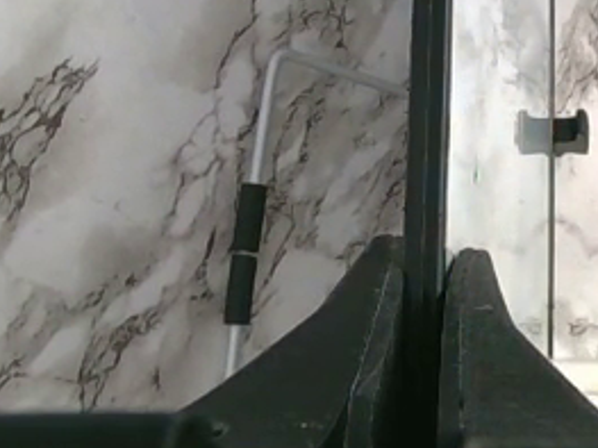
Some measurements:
When the point at [494, 317] and the point at [319, 210] are compared by distance to the camera, the closer is the point at [494, 317].
The point at [494, 317] and the point at [110, 333] are 23.5 cm apart.
The point at [110, 333] sits 32.6 cm from the camera.
Comparing how far the point at [412, 285] and the point at [360, 205] are from the camera, the nearer is the point at [412, 285].
The estimated depth of the point at [242, 262] from the camera is 33.9 cm.
The picture puts the point at [460, 269] at a depth of 13.0 cm.
The direct distance between the point at [319, 210] and the point at [360, 205] works out to 2.0 cm.
